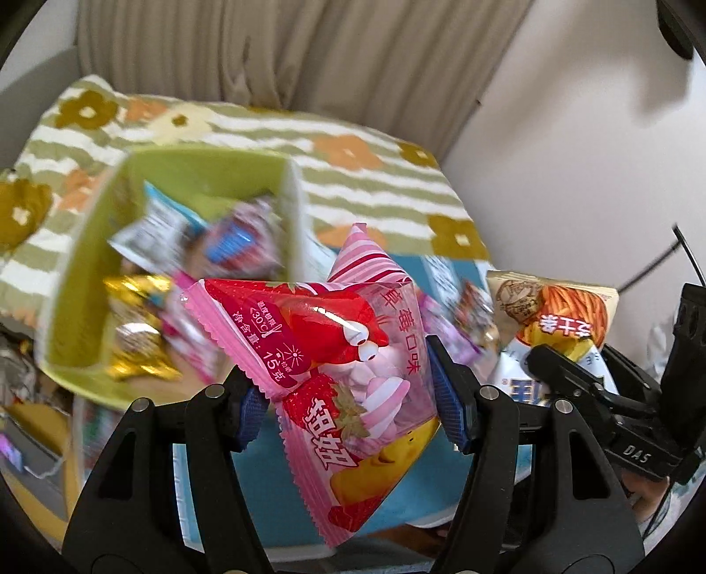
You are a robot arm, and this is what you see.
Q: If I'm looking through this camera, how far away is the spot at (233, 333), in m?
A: 0.075 meters or so.
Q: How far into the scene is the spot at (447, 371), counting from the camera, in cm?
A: That's 8.8 centimeters.
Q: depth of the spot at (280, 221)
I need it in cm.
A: Roughly 35.6 centimeters.
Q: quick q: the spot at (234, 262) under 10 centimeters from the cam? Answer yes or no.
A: no
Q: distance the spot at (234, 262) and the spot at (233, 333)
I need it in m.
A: About 0.243 meters apart.
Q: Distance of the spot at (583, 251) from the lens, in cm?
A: Around 65.4 centimeters.
